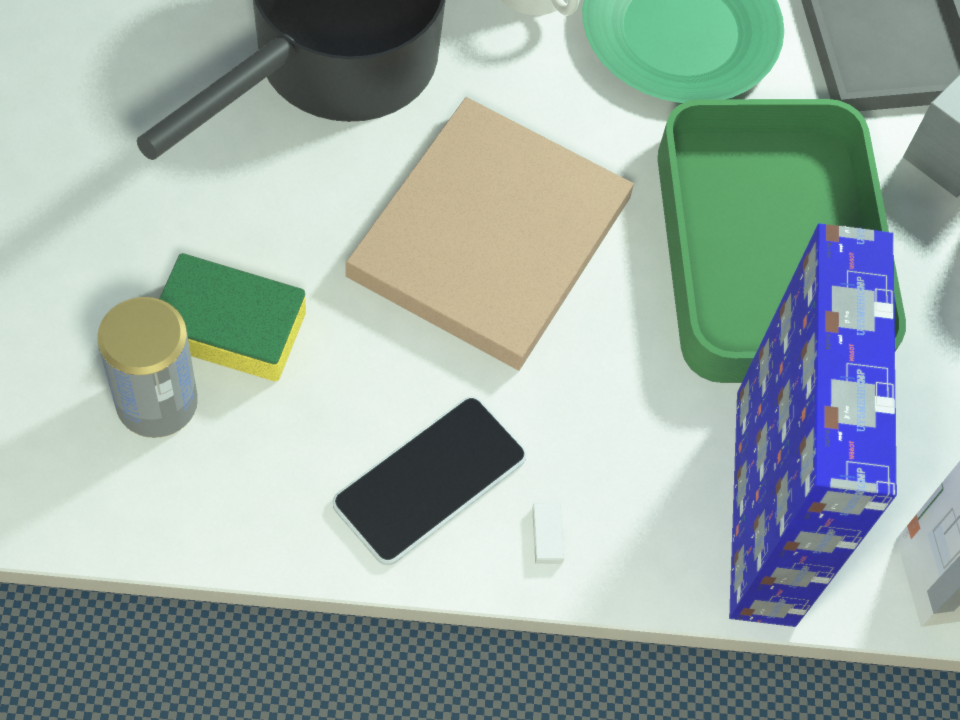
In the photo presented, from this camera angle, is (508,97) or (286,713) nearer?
(508,97)

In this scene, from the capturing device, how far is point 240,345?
1.362 metres

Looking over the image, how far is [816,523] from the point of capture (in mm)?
1140

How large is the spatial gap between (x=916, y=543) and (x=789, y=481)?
0.214 m

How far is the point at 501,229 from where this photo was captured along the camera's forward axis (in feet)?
4.737

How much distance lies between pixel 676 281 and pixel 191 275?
409mm

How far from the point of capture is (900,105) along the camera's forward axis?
5.126ft

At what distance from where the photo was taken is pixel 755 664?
1.982 metres

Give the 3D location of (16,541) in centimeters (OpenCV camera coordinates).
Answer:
(-36.0, 14.1, 131.3)

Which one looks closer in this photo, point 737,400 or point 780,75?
point 737,400

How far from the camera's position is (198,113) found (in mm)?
1370

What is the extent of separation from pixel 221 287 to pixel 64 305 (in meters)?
0.138

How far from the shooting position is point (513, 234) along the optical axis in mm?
1442

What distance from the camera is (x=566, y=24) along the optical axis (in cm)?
158.1

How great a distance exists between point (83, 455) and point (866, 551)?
633mm

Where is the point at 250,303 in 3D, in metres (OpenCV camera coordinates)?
(-0.187, -0.046, 1.380)
